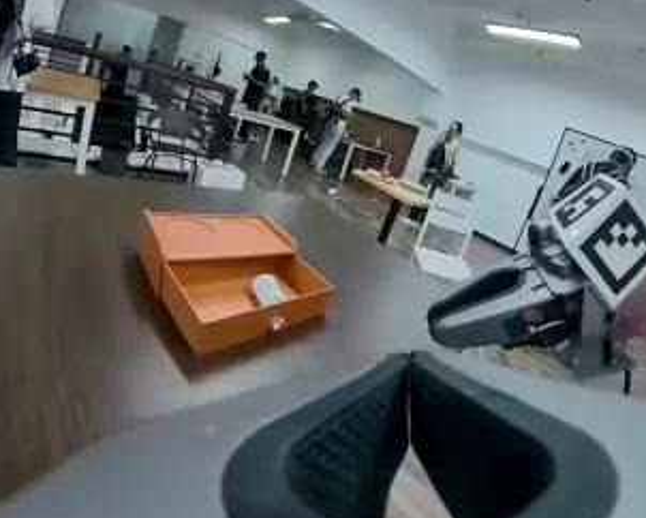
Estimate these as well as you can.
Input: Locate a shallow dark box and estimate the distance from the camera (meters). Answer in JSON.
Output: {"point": null, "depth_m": null}
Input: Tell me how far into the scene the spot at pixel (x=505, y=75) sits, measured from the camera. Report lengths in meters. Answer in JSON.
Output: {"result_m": 3.95}
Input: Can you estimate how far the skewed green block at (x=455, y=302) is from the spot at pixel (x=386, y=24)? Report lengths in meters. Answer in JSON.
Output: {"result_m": null}
